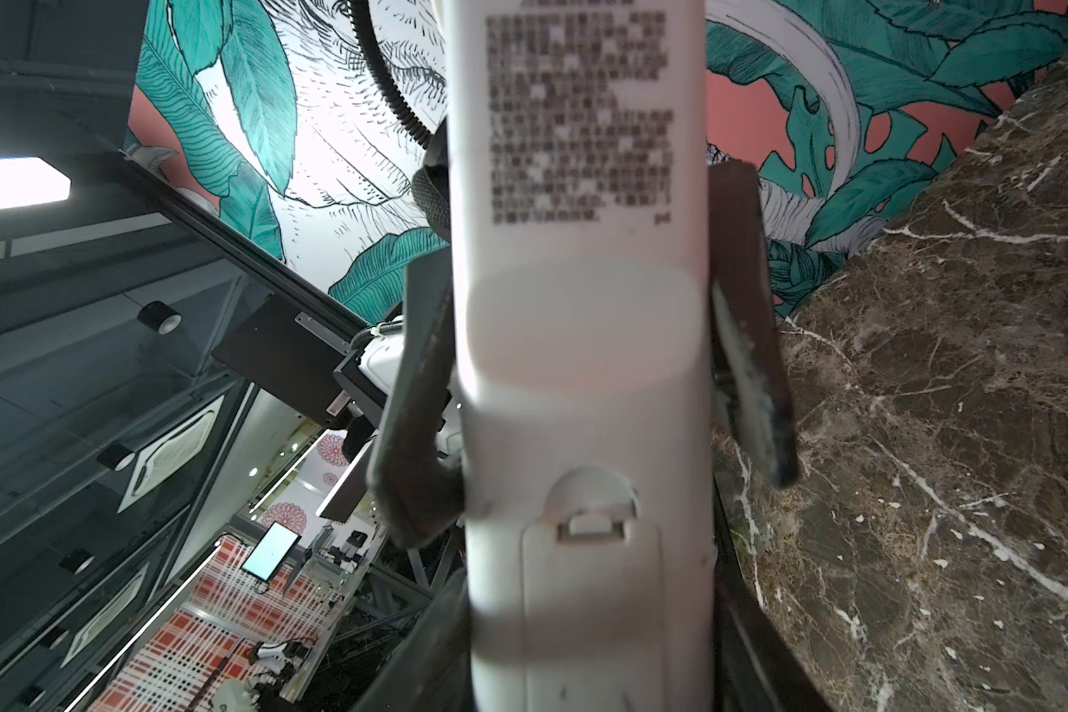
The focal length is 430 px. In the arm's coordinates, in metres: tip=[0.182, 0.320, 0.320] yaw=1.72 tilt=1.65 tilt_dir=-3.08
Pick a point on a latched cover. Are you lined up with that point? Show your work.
Latched cover: at (591, 610)
Spot straight below the gripper: below the image
Error right in the image ≈ 0.012 m
Error up in the image ≈ -0.017 m, ignoring height (the point only appears above the landing spot because of the viewpoint)
Image right, in the arm's axes = (cos(yaw), sin(yaw)) = (cos(1.72), sin(1.72)) = (-0.149, 0.989)
Image up, in the arm's axes = (-sin(yaw), cos(yaw)) = (-0.989, -0.149)
Move = error right × image right + error up × image up = 0.012 × (-0.149, 0.989) + (-0.017) × (-0.989, -0.149) = (0.015, 0.014) m
Target = tip + move = (0.182, 0.320) + (0.015, 0.014) = (0.197, 0.334) m
Distance to move = √(0.015² + 0.014²) = 0.021 m
Lined up (within 0.02 m)? 0.021 ≥ 0.02, so no
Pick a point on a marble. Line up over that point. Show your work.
Marble: at (974, 413)
Spot straight below the gripper: below the image
Error right in the image ≈ 0.143 m
Error up in the image ≈ 0.237 m
Image right, in the arm's axes = (cos(yaw), sin(yaw)) = (cos(1.72), sin(1.72)) = (-0.149, 0.989)
Image up, in the arm's axes = (-sin(yaw), cos(yaw)) = (-0.989, -0.149)
Move = error right × image right + error up × image up = 0.143 × (-0.149, 0.989) + 0.237 × (-0.989, -0.149) = (-0.256, 0.106) m
Target = tip + move = (0.182, 0.320) + (-0.256, 0.106) = (-0.074, 0.426) m
Distance to move = √((-0.256)² + 0.106²) = 0.277 m
Lined up before the move (within 0.02 m)? 0.277 ≥ 0.02, so no
